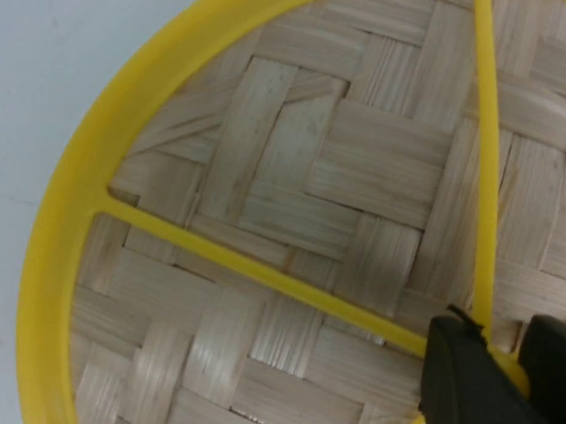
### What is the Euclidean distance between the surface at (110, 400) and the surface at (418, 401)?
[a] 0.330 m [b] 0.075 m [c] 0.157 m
b

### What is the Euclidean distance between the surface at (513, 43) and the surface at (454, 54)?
0.015 m

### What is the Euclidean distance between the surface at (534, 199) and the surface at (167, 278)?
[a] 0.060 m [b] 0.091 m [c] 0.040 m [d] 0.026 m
b

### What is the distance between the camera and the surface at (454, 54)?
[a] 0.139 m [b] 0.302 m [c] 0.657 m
a

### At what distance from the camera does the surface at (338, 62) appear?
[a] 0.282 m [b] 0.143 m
b

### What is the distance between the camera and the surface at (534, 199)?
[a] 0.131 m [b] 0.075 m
a

